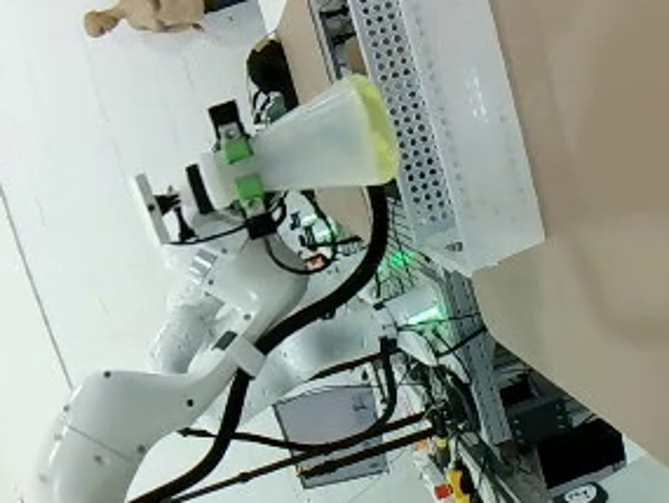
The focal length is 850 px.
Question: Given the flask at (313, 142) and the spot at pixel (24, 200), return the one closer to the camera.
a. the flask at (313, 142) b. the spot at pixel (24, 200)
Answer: a. the flask at (313, 142)

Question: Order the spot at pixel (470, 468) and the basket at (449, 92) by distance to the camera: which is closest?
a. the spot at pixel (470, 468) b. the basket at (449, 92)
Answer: b. the basket at (449, 92)

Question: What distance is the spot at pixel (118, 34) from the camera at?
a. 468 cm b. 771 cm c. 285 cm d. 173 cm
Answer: a. 468 cm

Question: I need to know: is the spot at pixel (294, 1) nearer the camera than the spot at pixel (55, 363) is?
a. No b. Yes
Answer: b. Yes

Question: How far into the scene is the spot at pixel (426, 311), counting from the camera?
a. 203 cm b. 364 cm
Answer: a. 203 cm

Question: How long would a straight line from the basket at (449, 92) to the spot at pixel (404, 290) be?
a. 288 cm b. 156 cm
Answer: b. 156 cm

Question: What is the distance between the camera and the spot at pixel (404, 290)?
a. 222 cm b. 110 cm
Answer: a. 222 cm

